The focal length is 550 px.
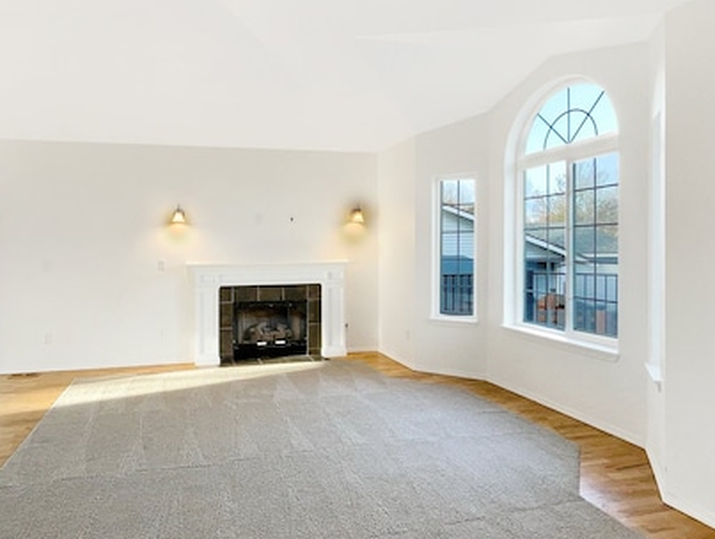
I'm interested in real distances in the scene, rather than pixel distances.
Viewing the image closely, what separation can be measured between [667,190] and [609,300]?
1.45 m

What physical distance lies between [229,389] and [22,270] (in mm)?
2643

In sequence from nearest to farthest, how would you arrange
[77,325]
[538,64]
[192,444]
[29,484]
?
1. [29,484]
2. [192,444]
3. [538,64]
4. [77,325]

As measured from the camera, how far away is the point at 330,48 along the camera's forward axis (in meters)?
4.27

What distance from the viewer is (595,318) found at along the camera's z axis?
444cm

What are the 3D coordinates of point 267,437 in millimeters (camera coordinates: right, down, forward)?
(-634, 1154, 3728)

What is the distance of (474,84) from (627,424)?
2899 millimetres

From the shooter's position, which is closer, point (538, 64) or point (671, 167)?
point (671, 167)

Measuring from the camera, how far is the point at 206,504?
2.71m

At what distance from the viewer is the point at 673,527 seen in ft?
8.96

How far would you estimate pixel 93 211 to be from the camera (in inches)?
224

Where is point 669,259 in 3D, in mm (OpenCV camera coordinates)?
(1578, -49, 3014)

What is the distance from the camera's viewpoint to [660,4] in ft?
9.70

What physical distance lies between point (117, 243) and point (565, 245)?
14.6 feet

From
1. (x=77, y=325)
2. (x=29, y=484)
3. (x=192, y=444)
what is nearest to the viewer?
(x=29, y=484)

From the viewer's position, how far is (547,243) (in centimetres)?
492

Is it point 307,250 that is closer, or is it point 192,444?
point 192,444

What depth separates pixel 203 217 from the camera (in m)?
6.14

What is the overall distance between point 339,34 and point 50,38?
2.31 meters

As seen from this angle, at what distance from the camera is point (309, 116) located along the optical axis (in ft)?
18.9

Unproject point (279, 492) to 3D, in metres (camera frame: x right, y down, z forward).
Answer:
(-0.42, 1.18, 2.89)

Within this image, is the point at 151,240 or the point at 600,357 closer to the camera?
the point at 600,357

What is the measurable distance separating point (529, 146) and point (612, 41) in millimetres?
1199
